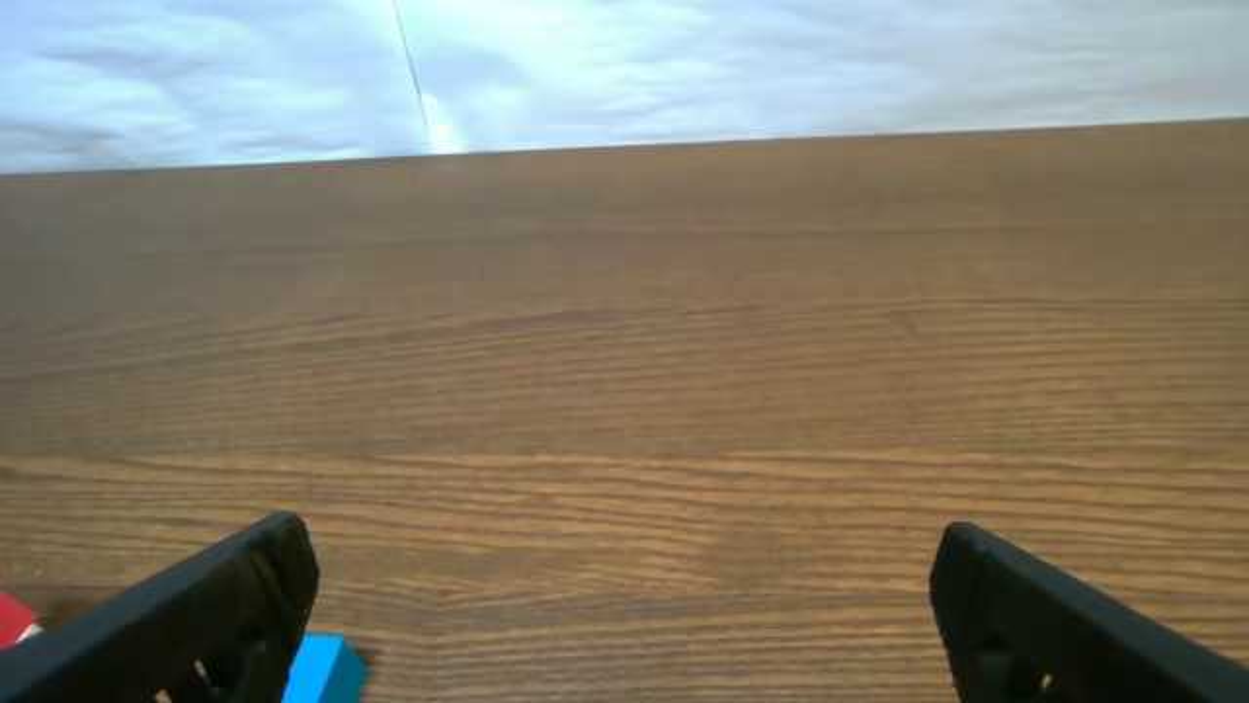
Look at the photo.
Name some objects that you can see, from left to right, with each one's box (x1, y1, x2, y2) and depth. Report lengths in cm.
- white plastic sheet: [0, 0, 427, 172], 60.8 cm
- white plastic sheet: [398, 0, 1249, 152], 57.7 cm

